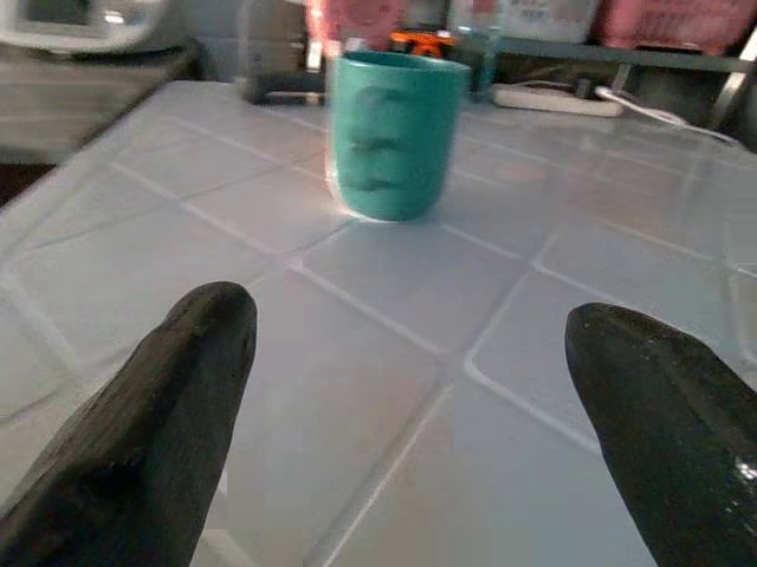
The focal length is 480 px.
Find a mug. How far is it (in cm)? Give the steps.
Position in the image: (387, 136)
Edge pixels: (329, 126), (452, 146)
Size in the image = √((452 − 329)² + (146 − 126)²) = 125 px
Actual size ≈ 7.2 cm
Distance from the camera = focal length × actual size / size in the image = 480 × 7.2 / 125 = 27.6 cm
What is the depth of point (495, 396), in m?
0.182
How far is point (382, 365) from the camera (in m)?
0.191
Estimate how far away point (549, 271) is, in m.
0.270
